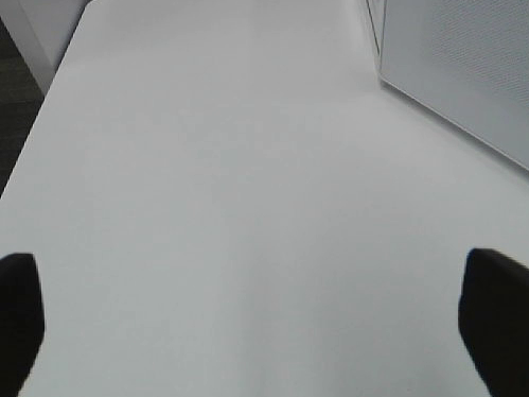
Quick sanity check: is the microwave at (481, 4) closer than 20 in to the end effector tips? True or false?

true

